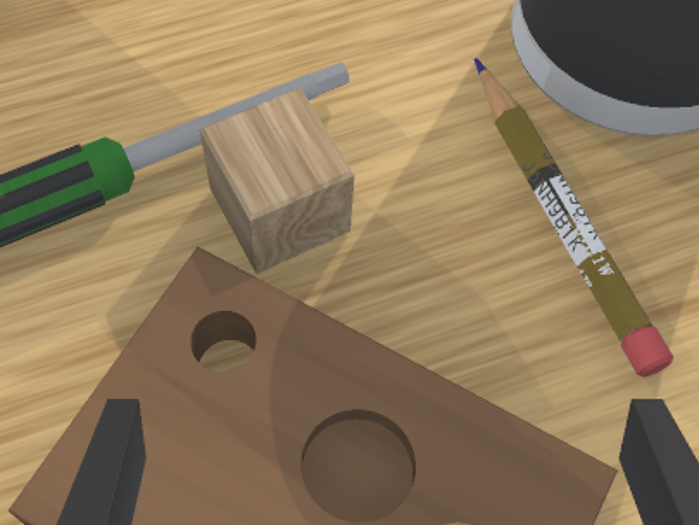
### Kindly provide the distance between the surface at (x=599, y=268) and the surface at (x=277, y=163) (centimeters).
9 centimetres

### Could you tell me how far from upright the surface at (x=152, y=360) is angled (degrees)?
90°

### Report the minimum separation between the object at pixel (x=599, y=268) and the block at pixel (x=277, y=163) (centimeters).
5 centimetres

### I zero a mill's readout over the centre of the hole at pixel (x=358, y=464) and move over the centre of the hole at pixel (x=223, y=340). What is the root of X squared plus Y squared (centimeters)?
4 centimetres

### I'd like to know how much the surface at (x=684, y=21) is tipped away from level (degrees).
90°

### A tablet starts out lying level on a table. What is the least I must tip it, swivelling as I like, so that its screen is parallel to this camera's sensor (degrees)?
27°

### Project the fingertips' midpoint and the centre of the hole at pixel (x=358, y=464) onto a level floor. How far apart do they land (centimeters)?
1 centimetre

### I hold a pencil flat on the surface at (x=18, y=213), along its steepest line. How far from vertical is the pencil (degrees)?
37°

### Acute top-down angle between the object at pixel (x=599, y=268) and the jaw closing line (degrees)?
68°

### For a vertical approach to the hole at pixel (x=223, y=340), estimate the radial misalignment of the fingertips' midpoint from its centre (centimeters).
5 centimetres

